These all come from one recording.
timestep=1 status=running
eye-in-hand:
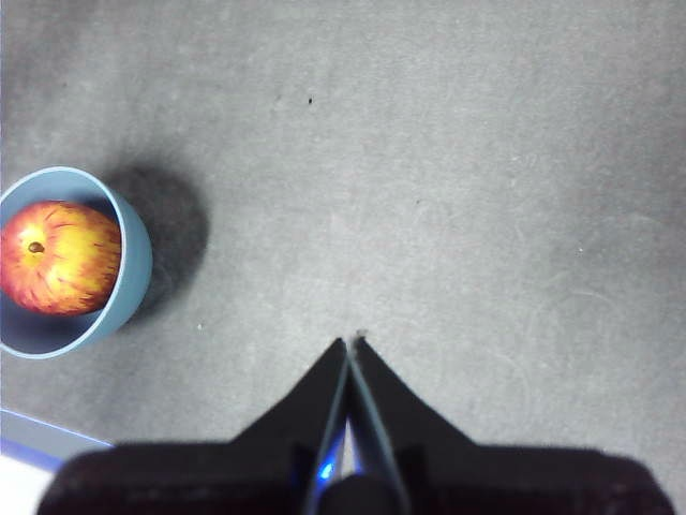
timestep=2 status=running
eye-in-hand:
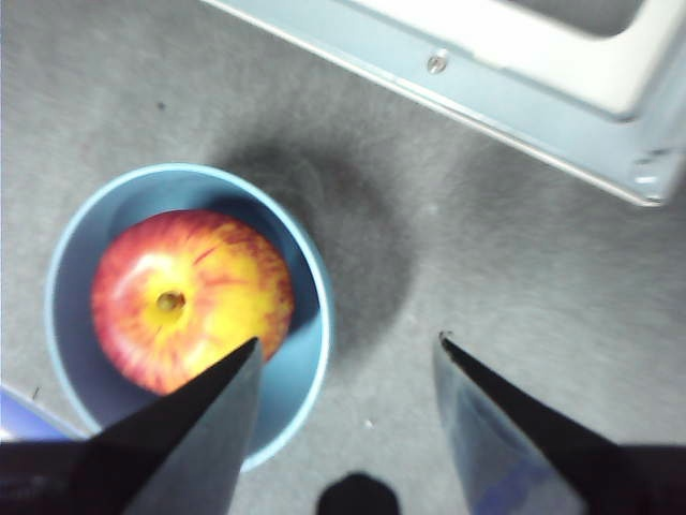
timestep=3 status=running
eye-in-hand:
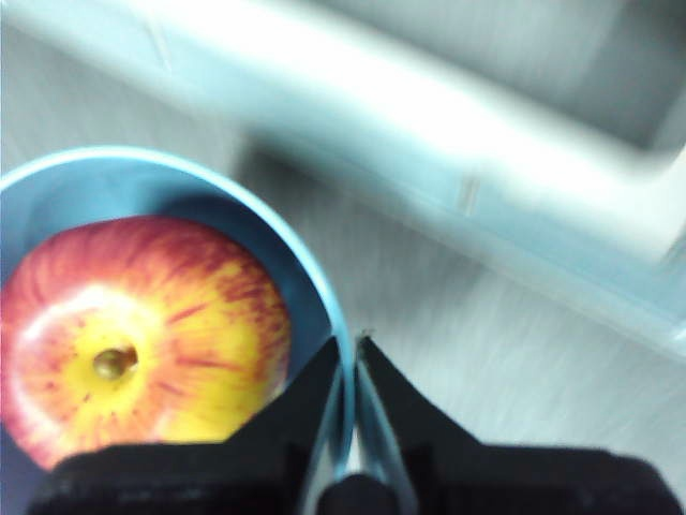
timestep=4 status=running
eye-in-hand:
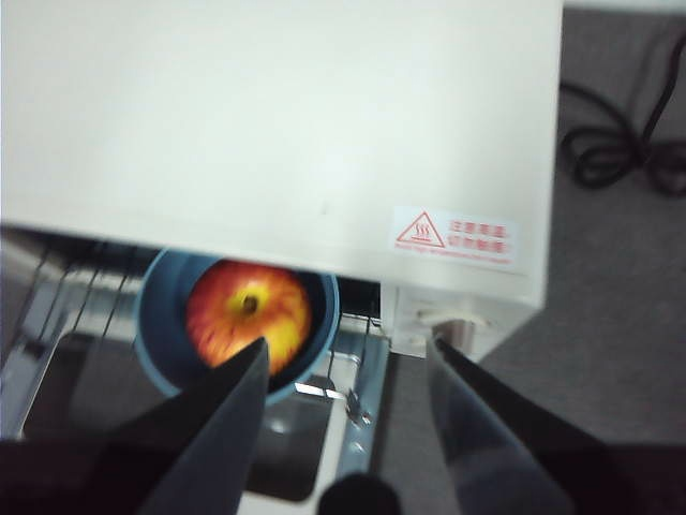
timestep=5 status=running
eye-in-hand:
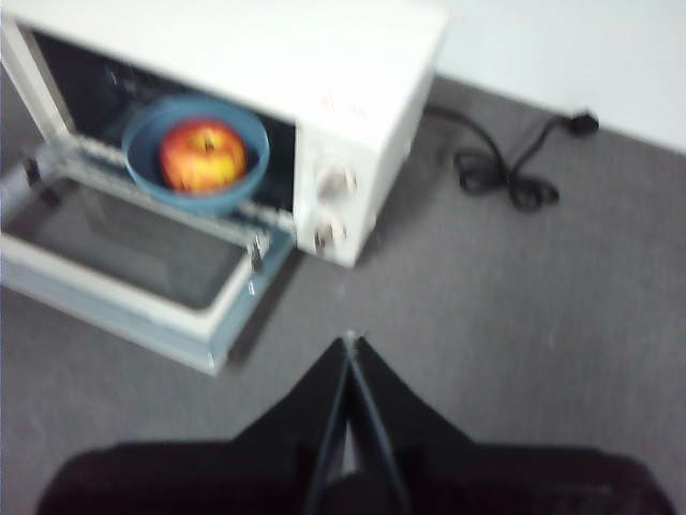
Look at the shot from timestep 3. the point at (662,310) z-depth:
189 mm
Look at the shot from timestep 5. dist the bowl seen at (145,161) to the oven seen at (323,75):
169 mm
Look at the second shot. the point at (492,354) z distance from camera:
214 mm
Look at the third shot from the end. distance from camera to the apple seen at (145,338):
120 mm
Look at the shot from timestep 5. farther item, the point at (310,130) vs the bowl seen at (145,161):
the bowl seen at (145,161)
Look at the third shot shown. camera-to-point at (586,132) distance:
189 mm
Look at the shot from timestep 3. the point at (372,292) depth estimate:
213 mm
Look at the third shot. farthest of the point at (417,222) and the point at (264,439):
the point at (417,222)
